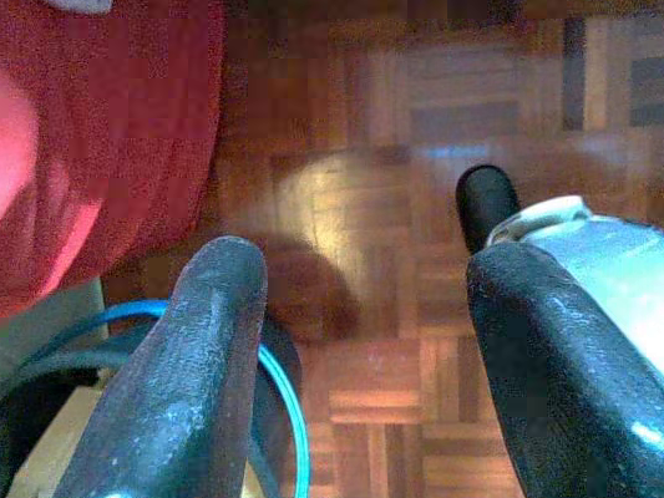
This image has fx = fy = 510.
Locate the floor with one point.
[426, 163]
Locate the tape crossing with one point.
tape crossing not found
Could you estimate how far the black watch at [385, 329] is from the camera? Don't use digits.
not found
